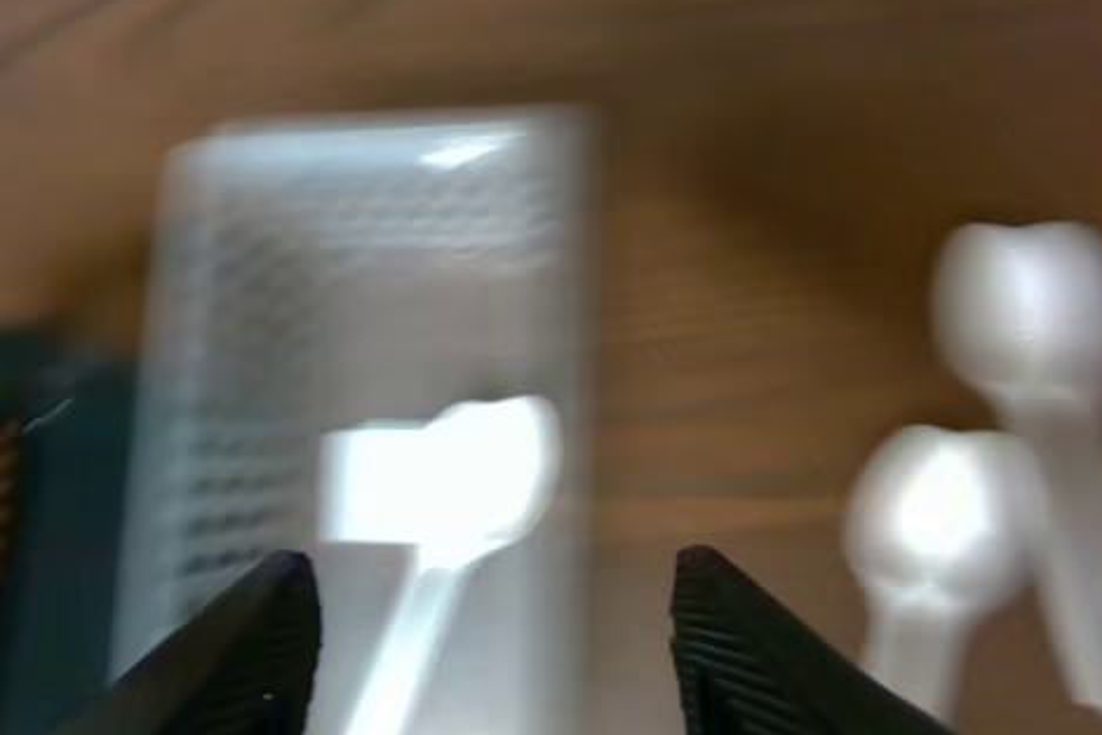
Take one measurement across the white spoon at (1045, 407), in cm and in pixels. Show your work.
Actual span: about 16.0 cm
Edges: (1032, 226), (1065, 676)
Span in pixels = sqrt((1065 - 1032)^2 + (676 - 226)^2) = 451 px
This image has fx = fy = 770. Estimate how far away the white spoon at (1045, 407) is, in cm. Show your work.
Depth = focal length * actual span / span in pixels = 770 * 16.0 / 451 = 27.3 cm
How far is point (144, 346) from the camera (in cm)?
34.3
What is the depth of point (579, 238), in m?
0.316
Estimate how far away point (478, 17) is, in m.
0.343
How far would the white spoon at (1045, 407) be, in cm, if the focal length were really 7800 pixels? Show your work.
Depth = focal length * actual span / span in pixels = 7800 * 16.0 / 451 = 276.7 cm
